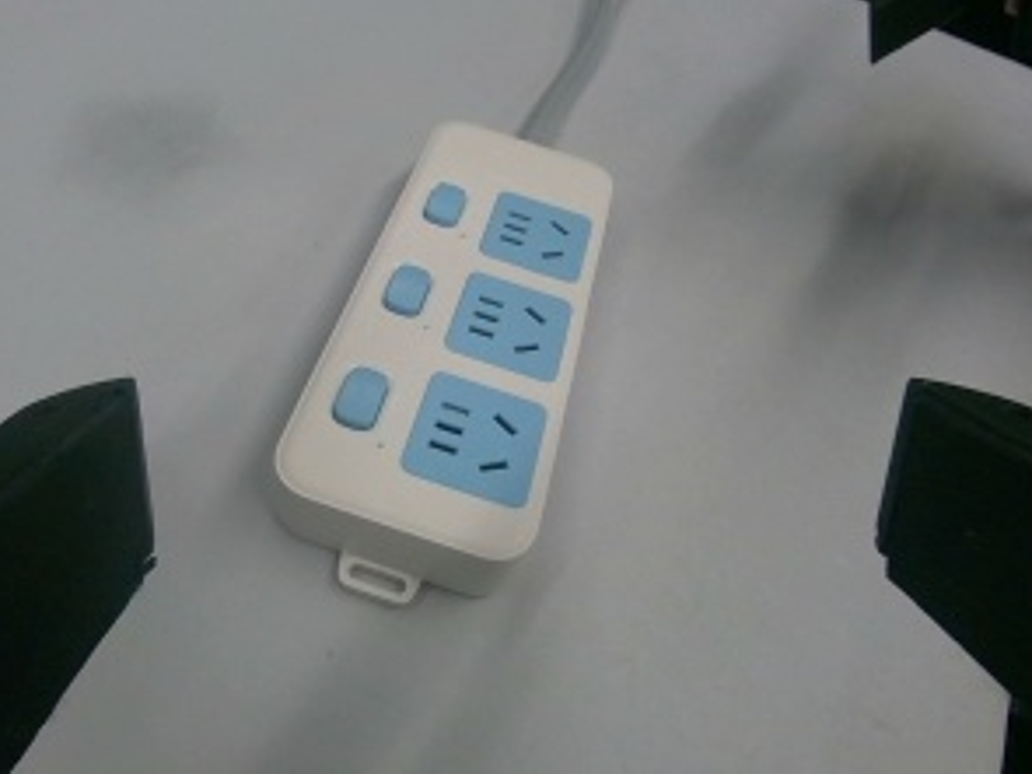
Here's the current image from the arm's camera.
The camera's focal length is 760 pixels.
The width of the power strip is 7.1cm.
